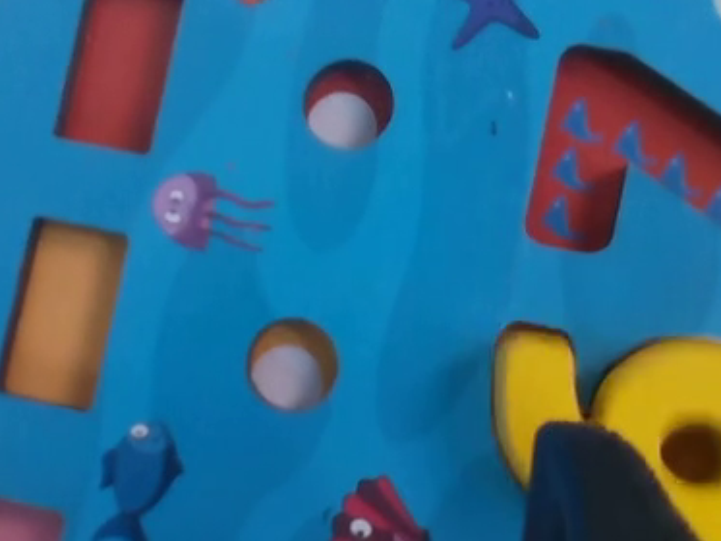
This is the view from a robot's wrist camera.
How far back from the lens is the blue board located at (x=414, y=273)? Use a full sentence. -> The blue board located at (x=414, y=273) lies at roughly 15.9 centimeters from the camera.
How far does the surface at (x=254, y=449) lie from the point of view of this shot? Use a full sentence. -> From the lens, the surface at (x=254, y=449) is about 15.8 centimeters away.
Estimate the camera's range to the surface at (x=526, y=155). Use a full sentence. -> The estimated depth of the surface at (x=526, y=155) from the camera is 16.1 centimeters.
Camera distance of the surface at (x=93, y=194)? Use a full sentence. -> From the viewpoint of this photo, the surface at (x=93, y=194) is 16.2 centimeters away.
